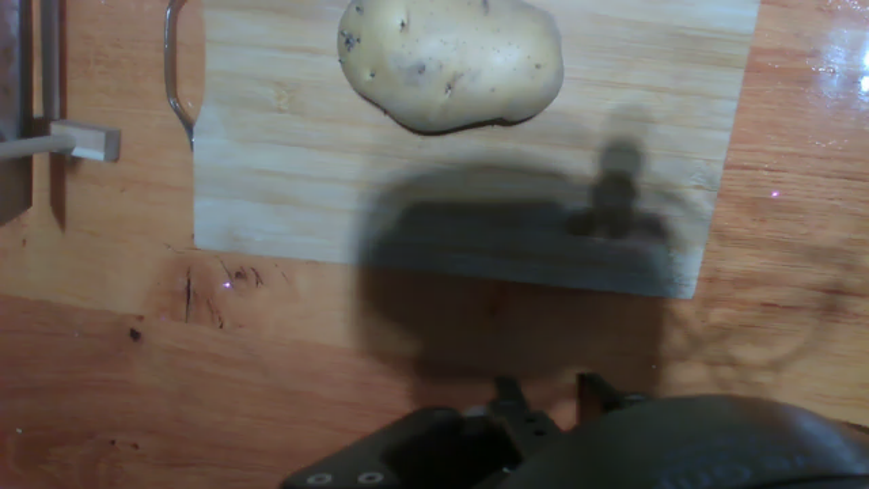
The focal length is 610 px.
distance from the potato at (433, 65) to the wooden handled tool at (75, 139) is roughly 23 cm
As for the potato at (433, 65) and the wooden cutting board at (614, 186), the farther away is the wooden cutting board.
